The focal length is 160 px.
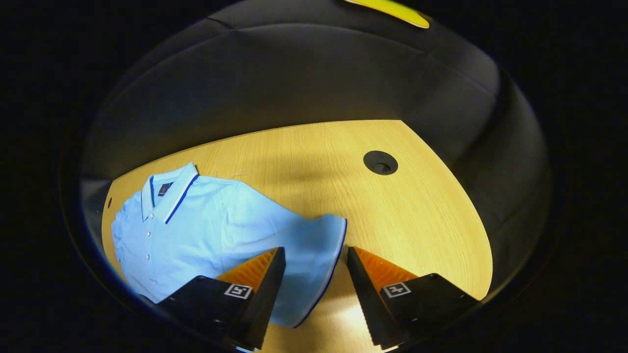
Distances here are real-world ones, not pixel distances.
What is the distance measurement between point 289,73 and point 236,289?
10.56 inches

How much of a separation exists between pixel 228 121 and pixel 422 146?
35.0 cm

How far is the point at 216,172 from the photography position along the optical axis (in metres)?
0.208

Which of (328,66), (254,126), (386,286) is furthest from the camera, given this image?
(254,126)

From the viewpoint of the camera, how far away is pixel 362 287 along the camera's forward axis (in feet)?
0.281

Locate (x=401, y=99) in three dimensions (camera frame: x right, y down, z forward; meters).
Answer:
(0.175, -0.186, 0.240)

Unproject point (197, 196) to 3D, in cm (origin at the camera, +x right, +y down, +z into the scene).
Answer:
(-17.0, 2.6, 18.1)

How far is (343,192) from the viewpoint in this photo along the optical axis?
184 mm

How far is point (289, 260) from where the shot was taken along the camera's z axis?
0.133 m

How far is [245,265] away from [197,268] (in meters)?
0.094

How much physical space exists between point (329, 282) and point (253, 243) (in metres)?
0.088

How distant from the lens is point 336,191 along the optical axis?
186 millimetres

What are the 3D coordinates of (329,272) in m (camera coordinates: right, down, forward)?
(0.014, 0.095, 0.120)

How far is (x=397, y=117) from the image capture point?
11.44 inches

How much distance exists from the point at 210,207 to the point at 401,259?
0.777ft

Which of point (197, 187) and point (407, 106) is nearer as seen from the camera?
point (197, 187)

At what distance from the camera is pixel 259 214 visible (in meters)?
0.165

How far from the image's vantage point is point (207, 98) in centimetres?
16.7

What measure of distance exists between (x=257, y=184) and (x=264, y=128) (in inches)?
5.39

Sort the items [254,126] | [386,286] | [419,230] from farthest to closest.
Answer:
[254,126], [419,230], [386,286]

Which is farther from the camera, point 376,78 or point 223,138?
point 223,138

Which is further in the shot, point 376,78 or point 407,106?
point 407,106

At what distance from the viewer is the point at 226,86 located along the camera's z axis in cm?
16.2
